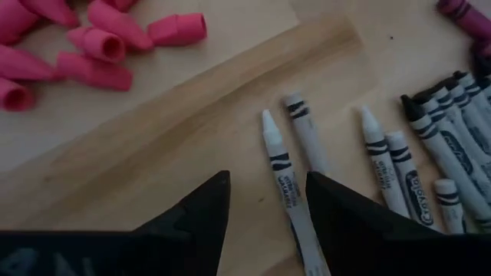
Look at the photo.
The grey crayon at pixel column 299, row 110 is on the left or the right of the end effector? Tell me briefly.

Should be right.

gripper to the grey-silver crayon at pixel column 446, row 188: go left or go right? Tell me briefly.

For the grey-silver crayon at pixel column 446, row 188, it's right.

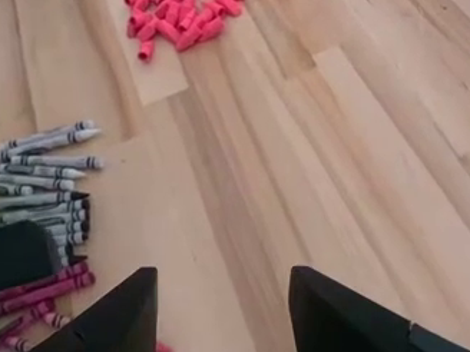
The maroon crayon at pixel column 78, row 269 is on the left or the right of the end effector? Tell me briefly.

Should be left.

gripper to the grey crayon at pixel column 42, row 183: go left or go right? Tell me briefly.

For the grey crayon at pixel column 42, row 183, it's left.

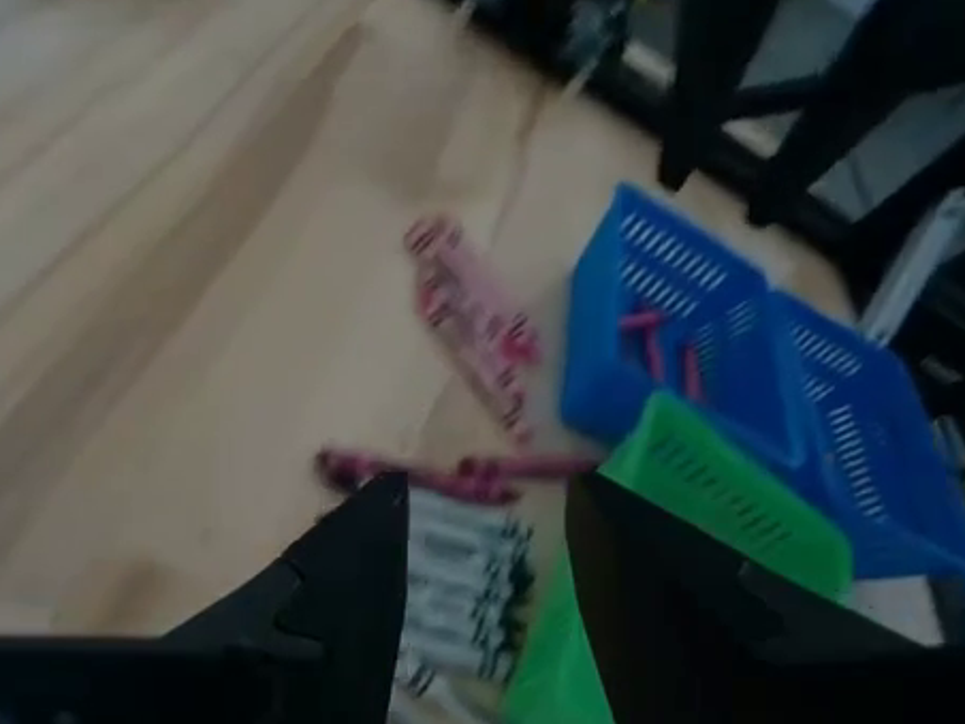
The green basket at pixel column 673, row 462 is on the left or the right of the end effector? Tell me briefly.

Should be right.

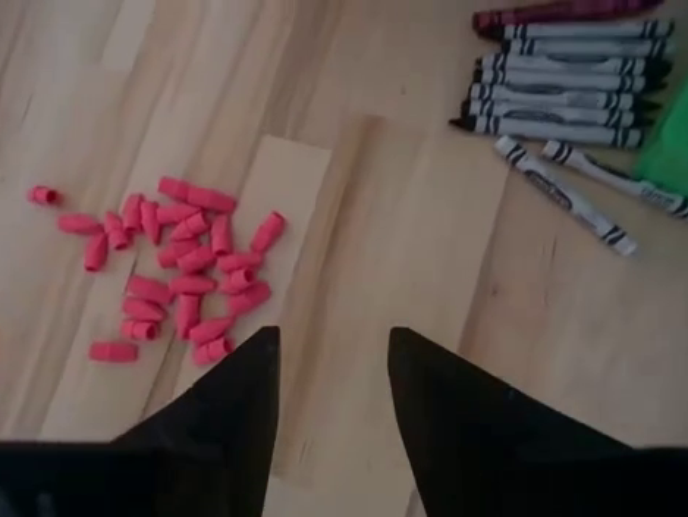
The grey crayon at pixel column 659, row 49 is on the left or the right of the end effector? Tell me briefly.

Should be right.

